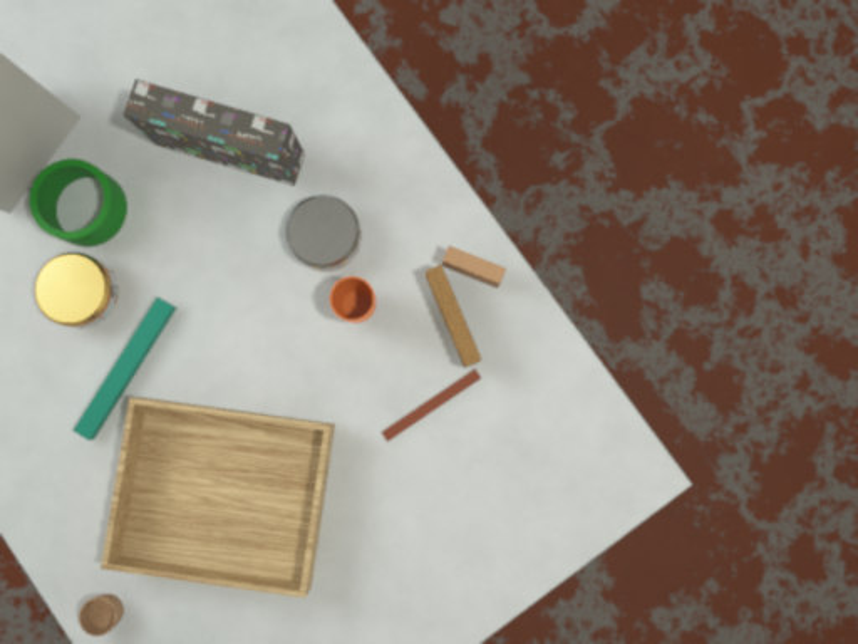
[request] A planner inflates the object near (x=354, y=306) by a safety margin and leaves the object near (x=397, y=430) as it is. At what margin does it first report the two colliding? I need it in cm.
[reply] 11.6 cm
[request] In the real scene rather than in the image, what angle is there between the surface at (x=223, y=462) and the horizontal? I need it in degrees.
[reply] 0 deg
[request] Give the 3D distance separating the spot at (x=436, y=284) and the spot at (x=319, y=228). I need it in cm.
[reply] 14.9 cm
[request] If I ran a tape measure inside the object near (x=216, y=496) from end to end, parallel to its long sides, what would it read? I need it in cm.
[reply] 21.1 cm
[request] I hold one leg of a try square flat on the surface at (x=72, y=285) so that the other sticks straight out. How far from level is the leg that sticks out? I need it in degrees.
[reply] 90 deg
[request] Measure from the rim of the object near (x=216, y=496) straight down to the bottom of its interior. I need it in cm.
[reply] 3.9 cm
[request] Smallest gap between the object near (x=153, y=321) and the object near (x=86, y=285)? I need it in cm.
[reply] 4.0 cm
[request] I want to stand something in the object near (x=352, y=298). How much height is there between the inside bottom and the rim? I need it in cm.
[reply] 6.5 cm
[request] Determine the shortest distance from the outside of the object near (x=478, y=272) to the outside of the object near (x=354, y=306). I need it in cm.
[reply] 8.4 cm
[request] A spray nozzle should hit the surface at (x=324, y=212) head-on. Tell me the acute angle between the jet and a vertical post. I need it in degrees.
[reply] 0 deg
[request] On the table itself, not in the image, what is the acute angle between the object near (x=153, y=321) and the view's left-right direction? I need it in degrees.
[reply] 59 deg
